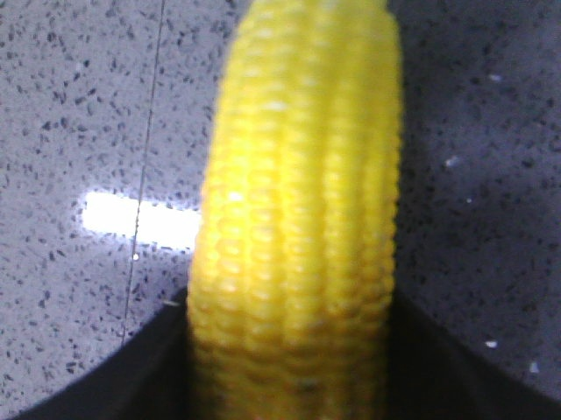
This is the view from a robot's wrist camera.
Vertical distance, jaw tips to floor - 1.5 centimeters.
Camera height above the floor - 12.7 centimeters.
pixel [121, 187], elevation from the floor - 0.0 centimeters.
